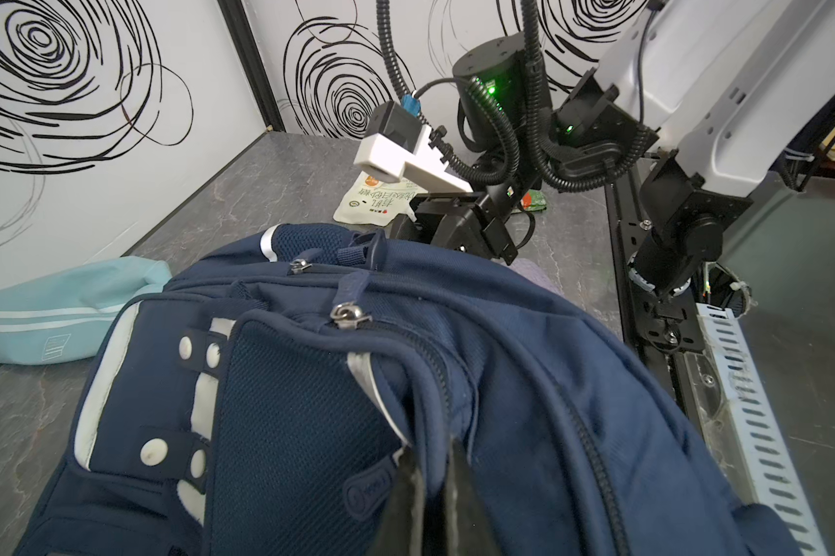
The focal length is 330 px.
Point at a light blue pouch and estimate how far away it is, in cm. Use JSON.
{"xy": [46, 330], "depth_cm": 37.9}
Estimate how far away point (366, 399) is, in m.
0.106
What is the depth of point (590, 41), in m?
0.536
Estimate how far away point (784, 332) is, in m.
0.379
